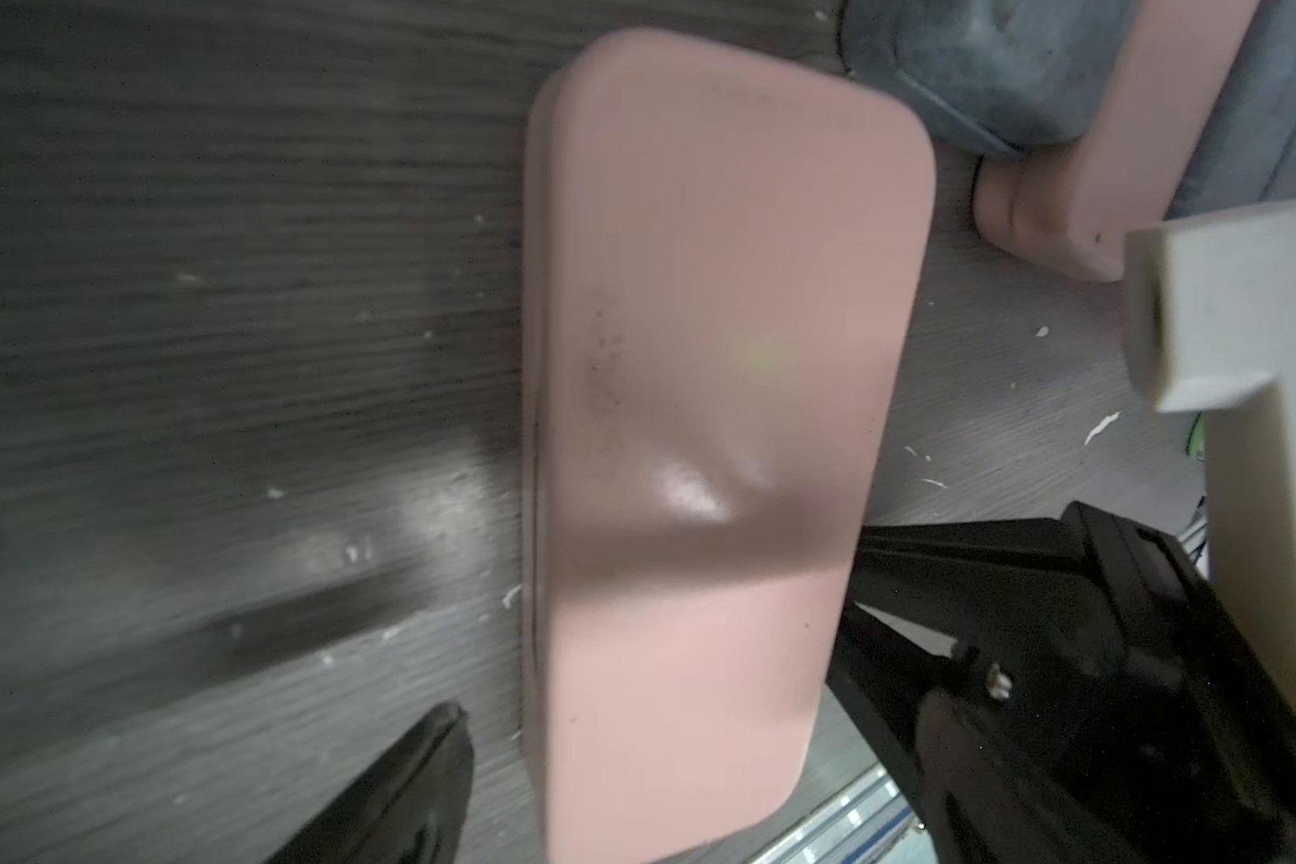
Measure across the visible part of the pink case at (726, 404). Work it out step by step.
Physical size ≈ 15.8 cm
Edge pixels: (720, 835), (731, 47)
Size in pixels = √((731 − 720)² + (835 − 47)²) = 788 px
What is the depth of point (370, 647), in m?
0.107
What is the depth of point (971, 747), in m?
0.082
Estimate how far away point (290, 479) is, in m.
0.089
